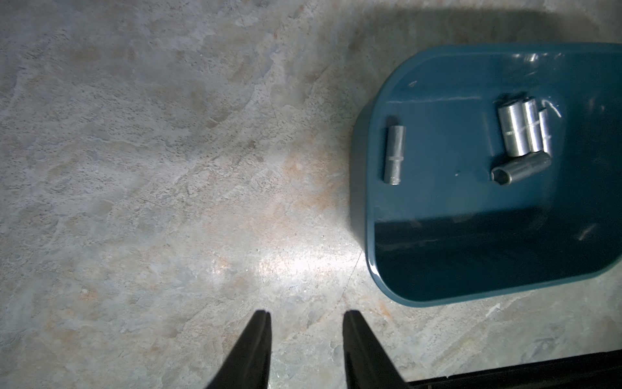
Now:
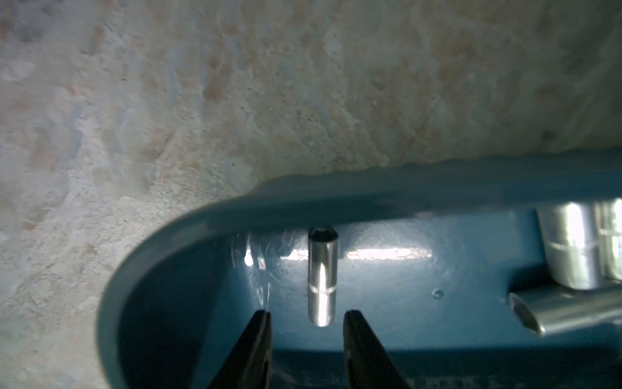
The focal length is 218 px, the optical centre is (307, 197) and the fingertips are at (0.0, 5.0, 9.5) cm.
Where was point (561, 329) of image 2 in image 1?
[518, 178]
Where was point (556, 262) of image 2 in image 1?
[509, 144]
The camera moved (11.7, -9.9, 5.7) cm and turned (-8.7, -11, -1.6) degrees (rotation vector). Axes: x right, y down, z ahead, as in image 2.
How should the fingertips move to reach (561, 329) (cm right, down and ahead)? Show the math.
Same point in image 1: (518, 178)
Lens distortion: small
Corrected for the turn = (518, 178) rotated by (8.7, 11, 1.6) degrees = (629, 143)
Parallax in y = 143 − 329 = -186 px
Pixels from centre = 143 − 197 = -54 px
Depth = (focal length × move down − pixels from centre × move ahead) ÷ parallax = (218 × (-9.9) − (-54) × 5.7) ÷ (-186) = (-2158.2 − (-307.8)) ÷ (-186) = -1850.4 ÷ (-186) = 9.9 cm
Right of the camera ≈ 11.6 cm
Down from the camera ≈ 5.7 cm
Offset = (right, down, depth) − fingertips = (11.6, 5.7, 9.9) − (0.0, 5.0, 9.5) = (11.6, 0.7, 0.4) cm
Between the fingers? no
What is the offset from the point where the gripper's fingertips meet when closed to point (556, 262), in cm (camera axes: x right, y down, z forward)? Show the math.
Same point in image 1: (509, 144)
Lens distortion: small
Corrected for the turn = (509, 144) rotated by (8.7, 11, 1.6) degrees = (624, 97)
Parallax in y = 97 − 262 = -165 px
Pixels from centre = 97 − 197 = -100 px
Depth = (focal length × move down − pixels from centre × move ahead) ÷ parallax = (218 × (-9.9) − (-100) × 5.7) ÷ (-165) = (-2158.2 − (-570)) ÷ (-165) = -1588.2 ÷ (-165) = 9.6 cm
Right of the camera ≈ 11.0 cm
Down from the camera ≈ 2.7 cm
Offset = (right, down, depth) − fingertips = (11.0, 2.7, 9.6) − (0.0, 5.0, 9.5) = (11.0, -2.3, 0.1) cm
Between the fingers? no
